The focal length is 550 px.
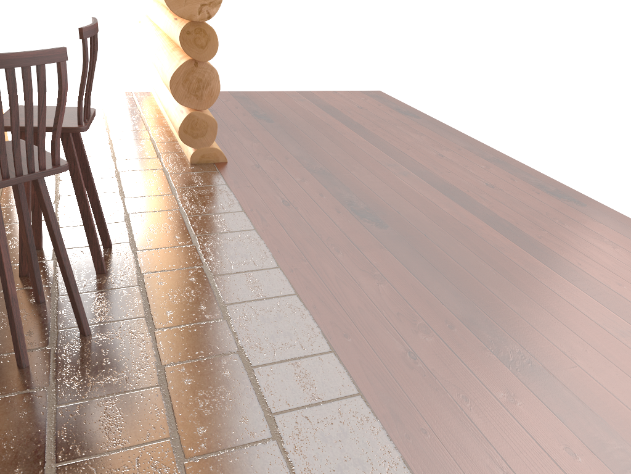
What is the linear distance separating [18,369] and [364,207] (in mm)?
2619

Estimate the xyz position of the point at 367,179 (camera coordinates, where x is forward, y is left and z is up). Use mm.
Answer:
(4772, -455, 503)

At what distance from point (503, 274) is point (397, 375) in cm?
130

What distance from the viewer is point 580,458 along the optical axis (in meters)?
2.19

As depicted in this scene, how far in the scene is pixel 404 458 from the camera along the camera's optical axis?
2122 millimetres

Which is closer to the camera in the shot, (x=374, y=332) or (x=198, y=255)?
(x=374, y=332)

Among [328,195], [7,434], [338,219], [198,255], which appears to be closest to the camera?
[7,434]

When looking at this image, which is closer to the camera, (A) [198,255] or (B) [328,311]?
(B) [328,311]

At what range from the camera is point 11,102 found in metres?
1.93

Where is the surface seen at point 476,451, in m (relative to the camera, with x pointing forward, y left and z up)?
(2.18, -0.64, -0.86)

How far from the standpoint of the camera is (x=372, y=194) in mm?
4471

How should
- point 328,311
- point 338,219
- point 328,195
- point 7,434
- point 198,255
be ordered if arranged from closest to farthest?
point 7,434 < point 328,311 < point 198,255 < point 338,219 < point 328,195

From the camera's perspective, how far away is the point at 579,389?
2564mm

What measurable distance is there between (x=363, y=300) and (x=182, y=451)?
1.35m

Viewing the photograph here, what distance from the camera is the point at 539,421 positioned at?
2362 millimetres

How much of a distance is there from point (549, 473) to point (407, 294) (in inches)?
49.5

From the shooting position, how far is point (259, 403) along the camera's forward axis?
2.32 m

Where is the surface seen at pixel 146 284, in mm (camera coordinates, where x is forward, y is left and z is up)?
(3043, 938, -262)

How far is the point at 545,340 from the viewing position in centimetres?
288

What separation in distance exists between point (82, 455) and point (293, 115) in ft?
16.4

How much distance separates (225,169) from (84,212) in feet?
6.16

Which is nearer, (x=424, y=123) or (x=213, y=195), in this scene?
(x=213, y=195)

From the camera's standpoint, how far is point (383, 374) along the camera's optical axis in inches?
100
